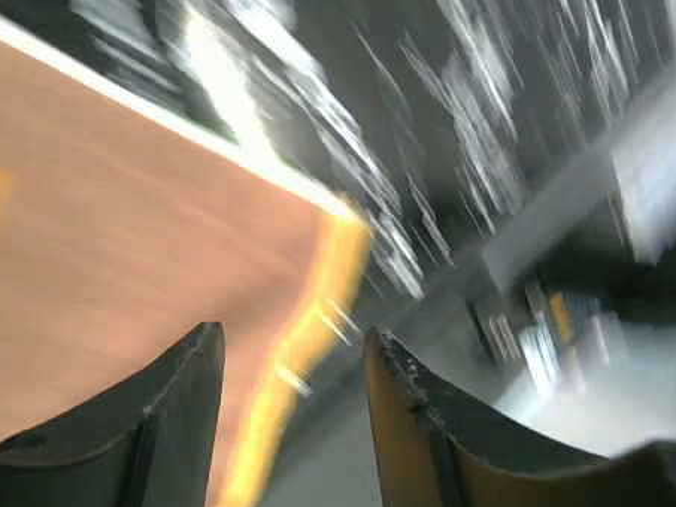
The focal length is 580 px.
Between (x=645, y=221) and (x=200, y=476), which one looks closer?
(x=200, y=476)

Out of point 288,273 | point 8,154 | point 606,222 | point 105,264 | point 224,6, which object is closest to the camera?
point 8,154

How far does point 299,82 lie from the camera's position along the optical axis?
0.32m

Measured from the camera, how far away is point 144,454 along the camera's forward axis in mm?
78

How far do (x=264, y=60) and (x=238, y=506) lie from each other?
253 mm

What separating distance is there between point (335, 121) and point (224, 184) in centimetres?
8.0

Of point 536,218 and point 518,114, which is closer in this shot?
point 518,114

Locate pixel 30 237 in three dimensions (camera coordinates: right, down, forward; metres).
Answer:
(-0.136, -0.007, 0.249)

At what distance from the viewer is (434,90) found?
387 millimetres

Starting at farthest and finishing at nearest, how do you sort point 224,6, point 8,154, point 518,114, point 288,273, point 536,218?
point 536,218 → point 518,114 → point 288,273 → point 224,6 → point 8,154

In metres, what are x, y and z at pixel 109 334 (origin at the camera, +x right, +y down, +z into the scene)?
(-0.112, 0.040, 0.276)

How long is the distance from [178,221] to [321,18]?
14.0 cm

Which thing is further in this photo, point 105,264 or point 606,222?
point 606,222

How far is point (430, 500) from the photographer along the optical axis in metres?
0.08

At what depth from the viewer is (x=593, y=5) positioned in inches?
18.94

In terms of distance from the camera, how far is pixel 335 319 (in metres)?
0.36

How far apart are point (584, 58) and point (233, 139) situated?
1.071 feet

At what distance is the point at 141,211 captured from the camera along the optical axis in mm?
278

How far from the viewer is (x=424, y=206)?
396 mm

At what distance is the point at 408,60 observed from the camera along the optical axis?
14.55 inches

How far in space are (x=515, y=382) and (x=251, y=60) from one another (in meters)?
0.33

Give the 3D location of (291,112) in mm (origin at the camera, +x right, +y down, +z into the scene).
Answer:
(-26, -78, 323)

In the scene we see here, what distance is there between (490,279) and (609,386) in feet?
0.77
